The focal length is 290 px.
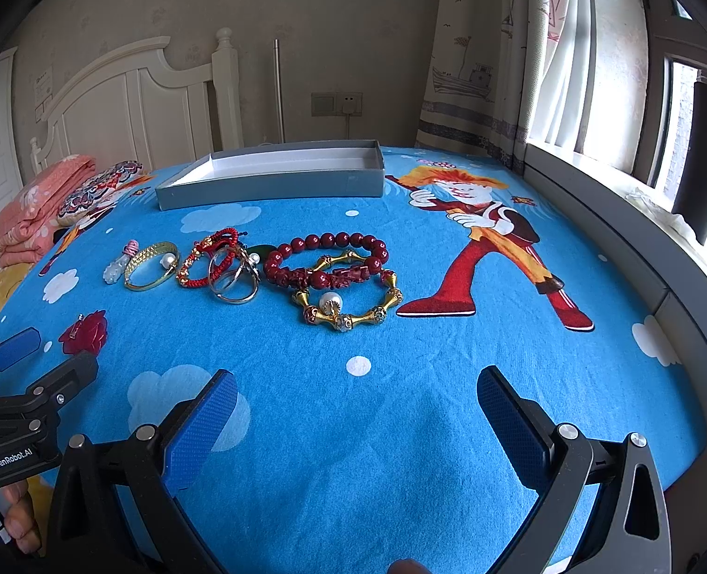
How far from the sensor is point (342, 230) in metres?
0.250

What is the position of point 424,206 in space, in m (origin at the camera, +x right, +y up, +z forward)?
(0.076, 0.087, 0.292)

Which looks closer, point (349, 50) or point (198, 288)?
point (198, 288)

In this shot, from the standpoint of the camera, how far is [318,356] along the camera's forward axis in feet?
0.490

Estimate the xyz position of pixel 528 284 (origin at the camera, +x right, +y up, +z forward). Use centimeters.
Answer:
(13.6, 0.2, 19.3)

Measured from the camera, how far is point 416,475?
10.0 cm

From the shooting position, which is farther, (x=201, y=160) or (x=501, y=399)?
(x=201, y=160)

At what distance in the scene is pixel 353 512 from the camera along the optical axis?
0.289 ft

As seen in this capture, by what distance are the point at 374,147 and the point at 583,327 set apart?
15.31 inches

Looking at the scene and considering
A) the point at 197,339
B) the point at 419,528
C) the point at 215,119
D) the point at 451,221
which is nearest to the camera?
the point at 419,528

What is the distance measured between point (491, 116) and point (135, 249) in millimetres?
757

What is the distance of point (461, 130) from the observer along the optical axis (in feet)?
1.968

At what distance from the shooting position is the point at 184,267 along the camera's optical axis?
0.206 m

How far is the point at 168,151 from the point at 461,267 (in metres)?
1.203

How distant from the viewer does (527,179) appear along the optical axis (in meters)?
0.405

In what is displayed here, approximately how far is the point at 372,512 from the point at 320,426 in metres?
0.046

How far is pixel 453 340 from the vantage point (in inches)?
6.12

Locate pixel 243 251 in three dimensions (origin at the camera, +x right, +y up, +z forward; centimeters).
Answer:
(-7.7, 2.5, 18.9)

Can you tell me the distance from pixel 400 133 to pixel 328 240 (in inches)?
34.71

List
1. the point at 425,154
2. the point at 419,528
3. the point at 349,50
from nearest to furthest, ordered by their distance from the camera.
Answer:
the point at 419,528
the point at 425,154
the point at 349,50

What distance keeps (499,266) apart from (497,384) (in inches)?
5.76

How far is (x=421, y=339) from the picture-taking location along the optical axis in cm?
15.7

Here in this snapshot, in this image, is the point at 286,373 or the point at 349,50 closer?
the point at 286,373
